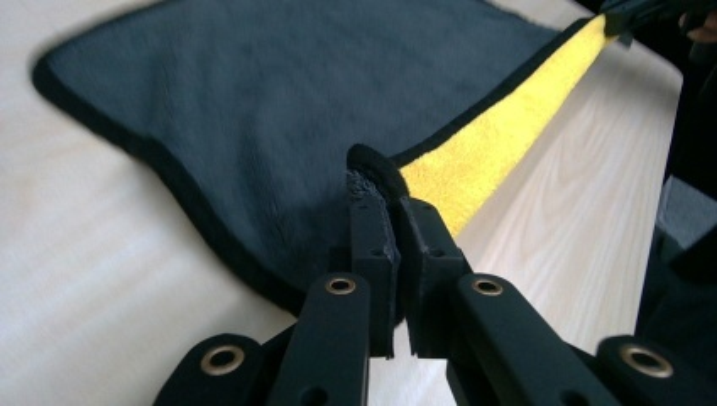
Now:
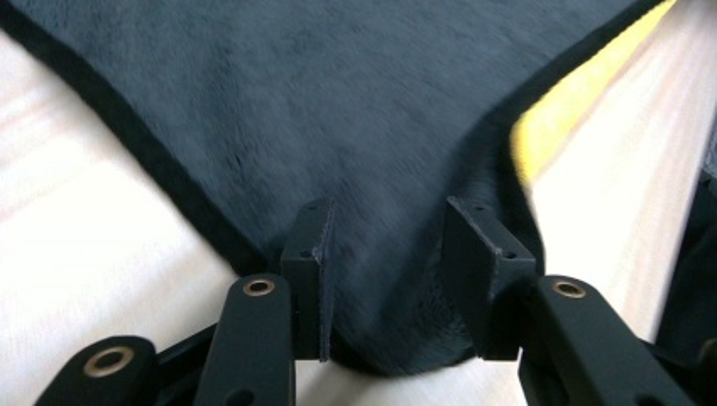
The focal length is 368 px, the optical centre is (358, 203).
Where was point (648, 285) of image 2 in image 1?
hidden
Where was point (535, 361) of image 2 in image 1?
on the gripper
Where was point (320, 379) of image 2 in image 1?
out of view
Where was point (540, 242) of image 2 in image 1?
hidden
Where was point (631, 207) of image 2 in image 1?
[599, 280]
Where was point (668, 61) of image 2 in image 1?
[621, 152]
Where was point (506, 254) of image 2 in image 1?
on the gripper
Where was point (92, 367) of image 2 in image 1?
on the gripper
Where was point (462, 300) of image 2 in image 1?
on the gripper
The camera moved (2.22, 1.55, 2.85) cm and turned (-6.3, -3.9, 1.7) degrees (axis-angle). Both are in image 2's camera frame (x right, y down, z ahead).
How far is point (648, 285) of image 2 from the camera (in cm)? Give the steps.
Same point in image 1: hidden, so can't triangulate
Estimated depth ≈ 15.3 cm
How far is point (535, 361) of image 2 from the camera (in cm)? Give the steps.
Same point in image 1: it moves with the camera, so can't triangulate
Estimated depth ≈ 6.9 cm
